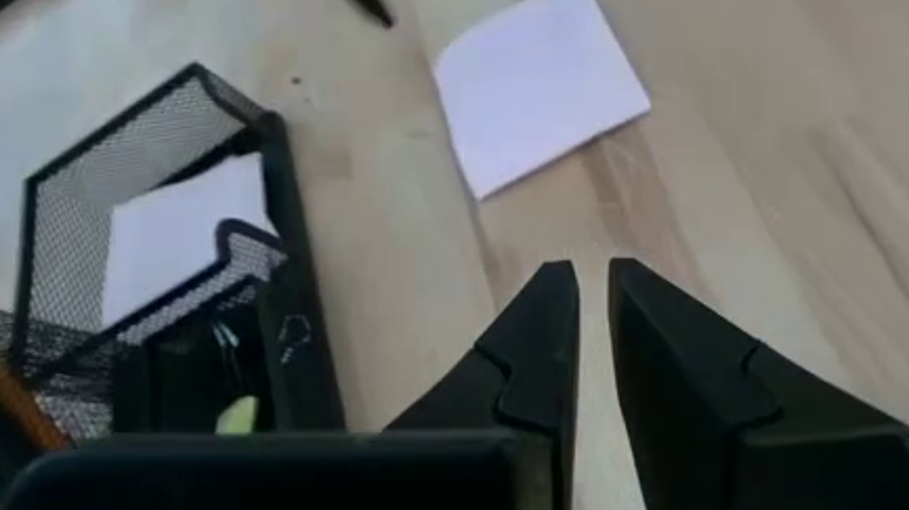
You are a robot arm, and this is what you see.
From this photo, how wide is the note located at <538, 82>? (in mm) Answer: 74 millimeters.
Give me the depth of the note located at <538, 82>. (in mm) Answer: 267 millimeters.
